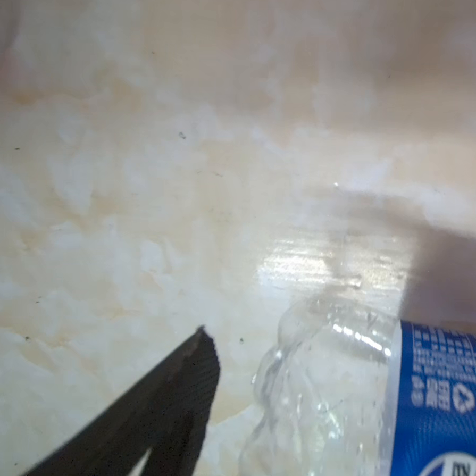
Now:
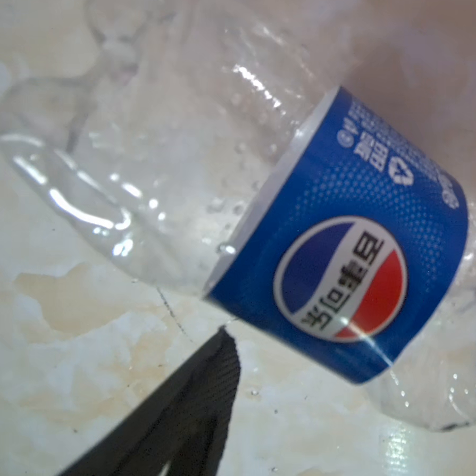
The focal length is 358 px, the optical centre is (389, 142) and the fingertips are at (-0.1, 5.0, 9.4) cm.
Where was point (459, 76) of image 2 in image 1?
[472, 217]
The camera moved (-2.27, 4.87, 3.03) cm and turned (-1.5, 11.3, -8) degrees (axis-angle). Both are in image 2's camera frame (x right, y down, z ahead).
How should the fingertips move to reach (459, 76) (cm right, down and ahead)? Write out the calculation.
Match in image 1: (472, 217)
Lens distortion: small
Corrected for the turn = (472, 217) rotated by (1.5, -11.3, 8) degrees = (390, 211)
Disparity in y = 211 - 76 = 135 px
Pixels from centre = 211 - 142 = 69 px
Depth = (focal length * move down - pixels from centre * move ahead) / disparity = (358 * 4.87 - 69 * 3.03) / 135 = (1743.46 - 209.07) / 135 = 1534.39 / 135 = 11.4 cm
Right of the camera = (x - centre x) * depth / focal length = (459 - 389) * 11.4 / 358 = 2.2 cm
Down from the camera = (y - centre y) * depth / focal length = (76 - 142) * 11.4 / 358 = -2.1 cm
Offset = (right, down, depth) - fingertips = (2.2, -2.1, 11.4) - (-0.1, 5.0, 9.4) = (2.3, -7.1, 2.0) cm
If I closed now, would that point be between the fingertips? no
